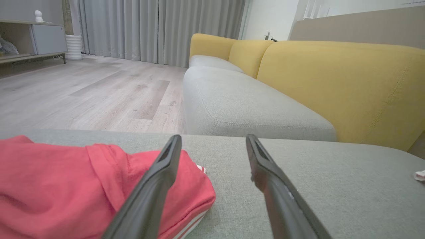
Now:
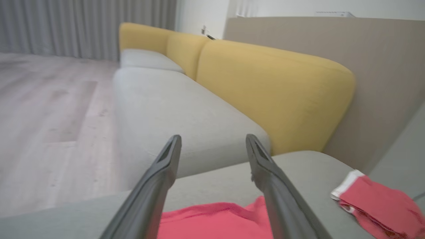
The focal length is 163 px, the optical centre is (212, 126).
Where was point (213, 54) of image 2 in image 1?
[277, 54]
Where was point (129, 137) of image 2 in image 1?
[199, 108]
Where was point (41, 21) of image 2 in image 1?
[133, 33]
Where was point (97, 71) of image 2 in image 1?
[169, 73]
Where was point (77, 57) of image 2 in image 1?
[155, 63]
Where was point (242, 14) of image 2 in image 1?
[311, 16]
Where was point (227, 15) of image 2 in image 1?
[295, 19]
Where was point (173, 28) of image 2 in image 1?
[237, 38]
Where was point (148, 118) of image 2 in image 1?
[216, 96]
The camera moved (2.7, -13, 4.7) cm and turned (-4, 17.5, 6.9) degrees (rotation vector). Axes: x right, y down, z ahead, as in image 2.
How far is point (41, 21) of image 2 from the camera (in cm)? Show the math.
In image 1: (133, 33)
Lens distortion: too large to triangulate
Estimated depth: about 219.3 cm
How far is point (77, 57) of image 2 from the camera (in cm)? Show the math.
In image 1: (155, 63)
Lens distortion: too large to triangulate
Estimated depth: about 259.6 cm
